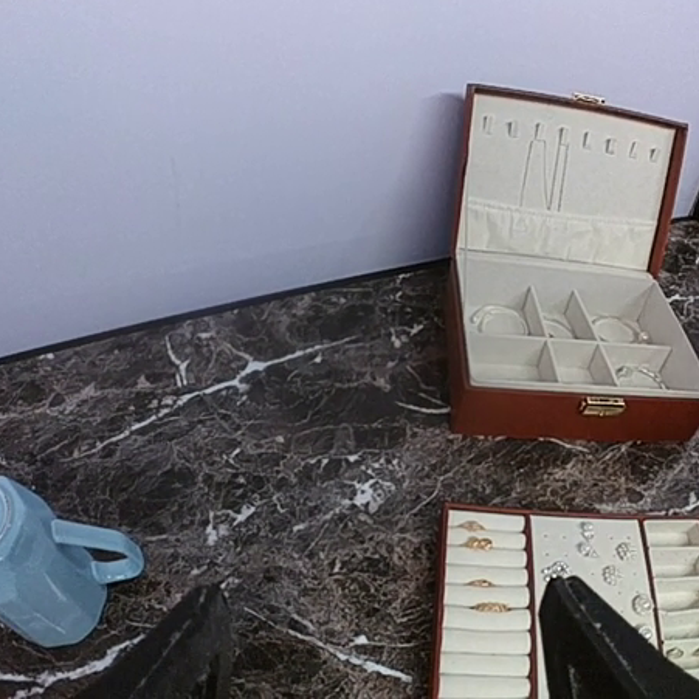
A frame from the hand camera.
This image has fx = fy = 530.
Does dragging the red-brown hinged box at 569,346 leftward take it away from the middle of the image? No
Suppose a toy car drives from the light blue cup straight to the photo's left side. Does it have to cross the middle of the photo? No
